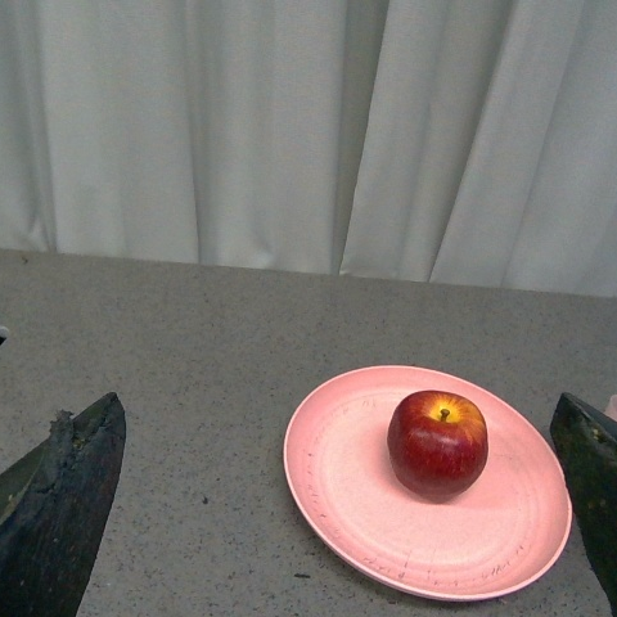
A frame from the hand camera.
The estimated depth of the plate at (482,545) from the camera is 0.382 metres.
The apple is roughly 0.073 metres across.
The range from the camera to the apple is 0.378 metres.
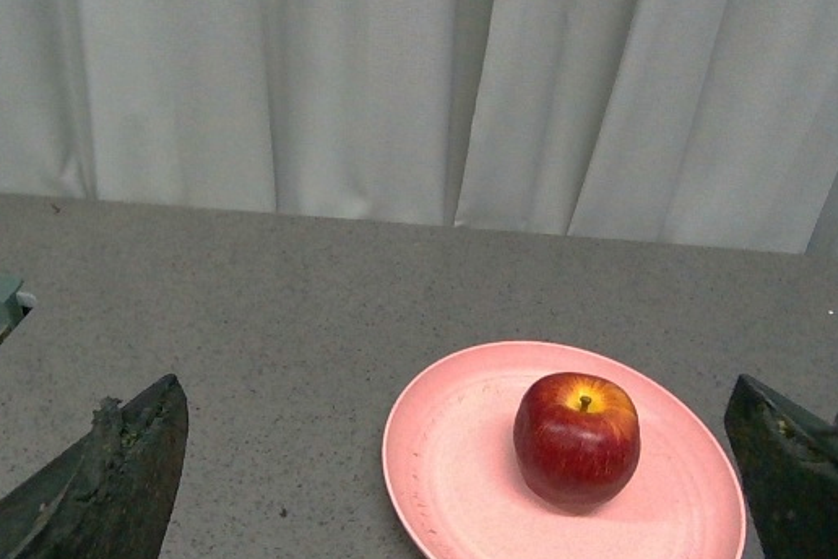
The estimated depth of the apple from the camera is 0.378 metres.
